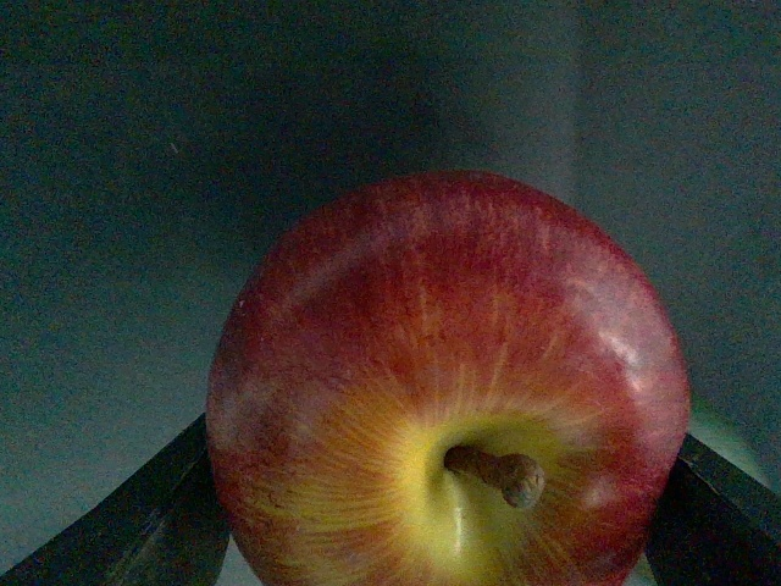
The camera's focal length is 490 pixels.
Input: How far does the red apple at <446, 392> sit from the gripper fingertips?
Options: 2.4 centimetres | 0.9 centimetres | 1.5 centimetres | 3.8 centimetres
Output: 3.8 centimetres
